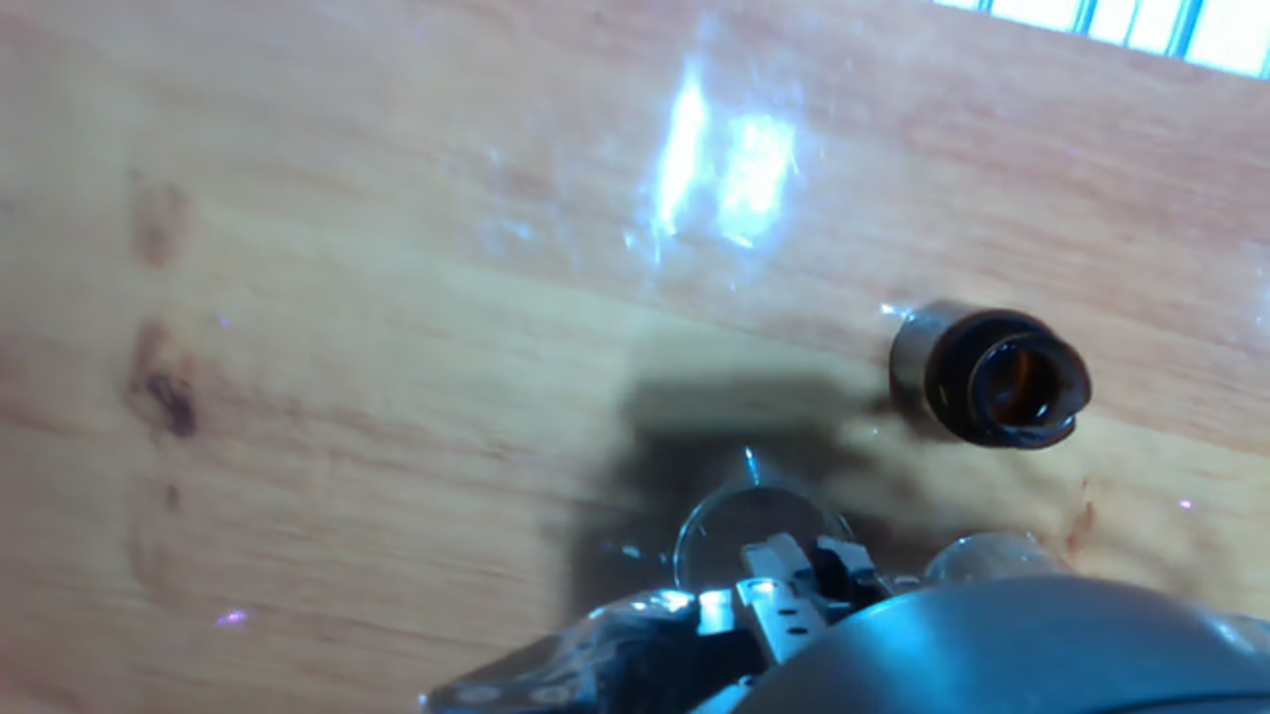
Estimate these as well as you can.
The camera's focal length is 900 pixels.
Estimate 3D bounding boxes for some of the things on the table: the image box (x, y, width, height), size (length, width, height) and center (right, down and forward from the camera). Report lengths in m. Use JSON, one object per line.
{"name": "brown glass bottle", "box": [891, 301, 200, 147], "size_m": [0.052, 0.051, 0.101], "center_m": [0.139, 0.006, 0.375]}

